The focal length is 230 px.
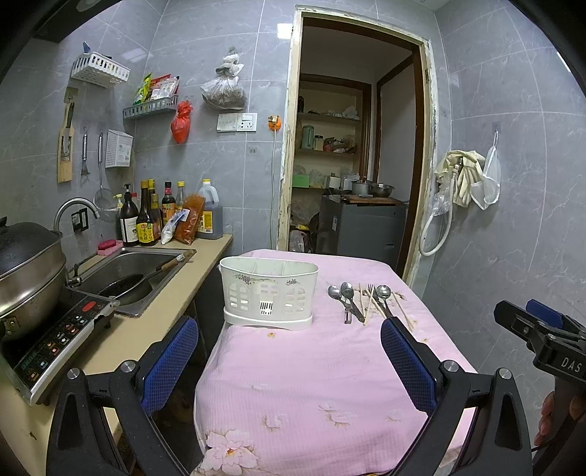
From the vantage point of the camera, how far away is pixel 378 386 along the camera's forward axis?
290mm

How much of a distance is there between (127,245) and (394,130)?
6.423 ft

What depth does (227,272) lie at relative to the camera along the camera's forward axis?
40.3cm

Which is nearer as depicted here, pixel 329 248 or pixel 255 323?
pixel 255 323

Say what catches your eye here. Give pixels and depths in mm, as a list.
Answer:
- pink tablecloth [311,374]: 325 mm

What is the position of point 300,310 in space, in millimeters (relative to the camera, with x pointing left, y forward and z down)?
(-20, 427, 106)

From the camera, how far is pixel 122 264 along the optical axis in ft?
2.281

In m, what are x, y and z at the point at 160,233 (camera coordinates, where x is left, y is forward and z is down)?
(0.551, 0.850, -0.096)

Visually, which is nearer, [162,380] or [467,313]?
[162,380]

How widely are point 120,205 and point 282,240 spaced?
76.1 cm

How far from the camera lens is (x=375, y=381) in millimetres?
302

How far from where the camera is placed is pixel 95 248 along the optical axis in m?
0.657

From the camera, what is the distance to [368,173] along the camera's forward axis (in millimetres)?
2032

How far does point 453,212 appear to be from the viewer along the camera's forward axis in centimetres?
87.0

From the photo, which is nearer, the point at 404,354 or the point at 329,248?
the point at 404,354

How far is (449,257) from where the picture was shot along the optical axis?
92.3 cm

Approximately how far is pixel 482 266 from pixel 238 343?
0.962m

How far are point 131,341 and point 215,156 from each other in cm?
80.1
